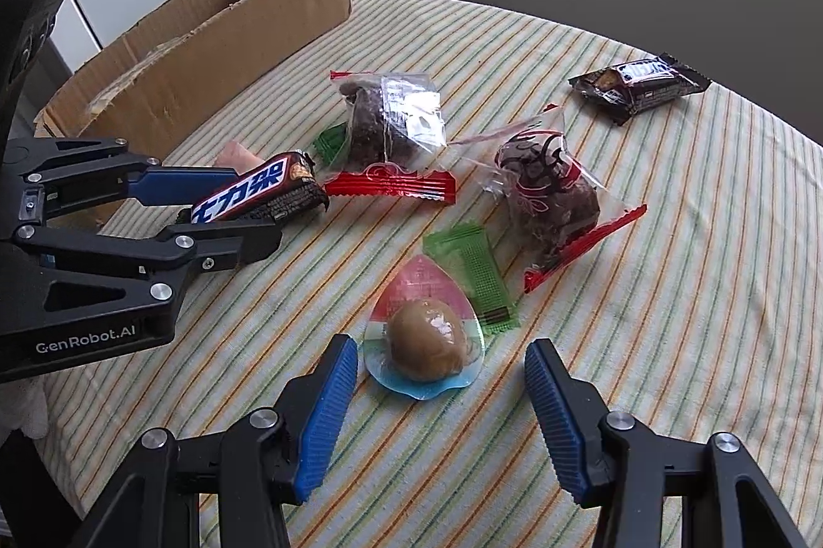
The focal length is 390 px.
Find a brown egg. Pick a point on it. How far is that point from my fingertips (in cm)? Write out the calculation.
Where the fingertips would meet: pixel (441, 352), depth: about 12.9 cm
Brown egg: pixel (427, 338), depth: about 11.7 cm
Ahead = object depth - fingertip depth = 11.7 - 12.9 = -1.2 cm
Right of the fingertips: about -0.4 cm
Down from the fingertips: about -0.8 cm
Straight-line distance = sqrt(ahead^2 + right^2 + down^2) = sqrt((-1.2)^2 + (-0.4)^2 + (-0.8)^2) = 1.5 cm
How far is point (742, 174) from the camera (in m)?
0.158
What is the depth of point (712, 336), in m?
0.120
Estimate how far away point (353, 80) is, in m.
0.174
